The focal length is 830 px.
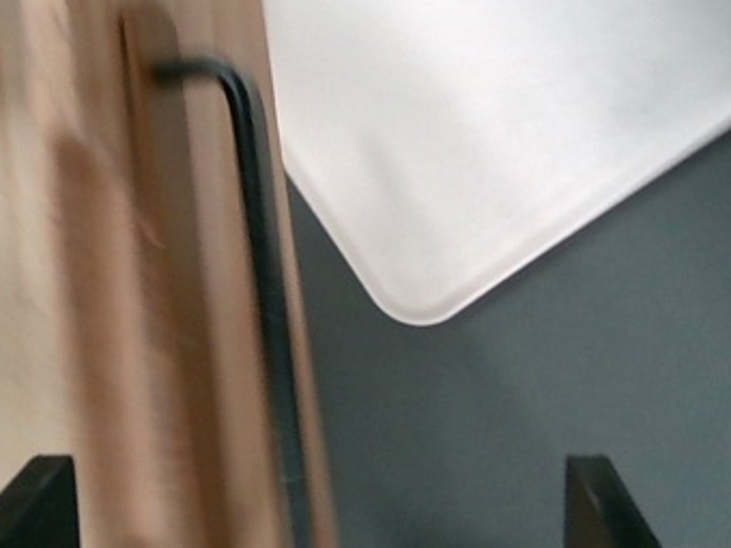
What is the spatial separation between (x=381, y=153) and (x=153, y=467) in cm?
33.3

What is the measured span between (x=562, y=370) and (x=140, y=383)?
335 mm

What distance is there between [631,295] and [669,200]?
0.058 meters

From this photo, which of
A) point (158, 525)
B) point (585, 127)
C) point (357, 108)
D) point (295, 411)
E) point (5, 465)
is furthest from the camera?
point (357, 108)

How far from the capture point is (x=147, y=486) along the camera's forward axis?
0.201 m

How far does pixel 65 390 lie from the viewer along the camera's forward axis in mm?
191

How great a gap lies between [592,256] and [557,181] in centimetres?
4.7

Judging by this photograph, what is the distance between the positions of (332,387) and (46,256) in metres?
0.358

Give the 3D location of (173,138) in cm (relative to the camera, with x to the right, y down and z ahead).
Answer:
(-5.1, -3.6, 21.8)

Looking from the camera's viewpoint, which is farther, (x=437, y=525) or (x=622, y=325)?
(x=437, y=525)

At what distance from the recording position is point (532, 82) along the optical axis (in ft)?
1.559

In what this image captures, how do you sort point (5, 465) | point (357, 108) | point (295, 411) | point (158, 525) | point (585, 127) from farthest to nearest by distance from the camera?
1. point (357, 108)
2. point (585, 127)
3. point (5, 465)
4. point (295, 411)
5. point (158, 525)

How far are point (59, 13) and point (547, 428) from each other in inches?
15.33

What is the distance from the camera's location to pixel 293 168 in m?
0.525

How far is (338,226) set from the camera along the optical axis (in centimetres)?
52.1

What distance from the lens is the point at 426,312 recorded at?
0.510m

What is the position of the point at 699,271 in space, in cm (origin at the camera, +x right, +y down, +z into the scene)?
(18.6, -0.2, 46.2)

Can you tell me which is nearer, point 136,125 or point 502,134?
point 136,125

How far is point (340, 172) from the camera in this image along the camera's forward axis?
1.694 ft

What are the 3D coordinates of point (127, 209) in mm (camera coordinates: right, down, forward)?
(-57, -16, 199)

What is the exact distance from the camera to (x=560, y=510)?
1.641ft

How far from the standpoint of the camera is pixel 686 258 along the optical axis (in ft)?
1.518
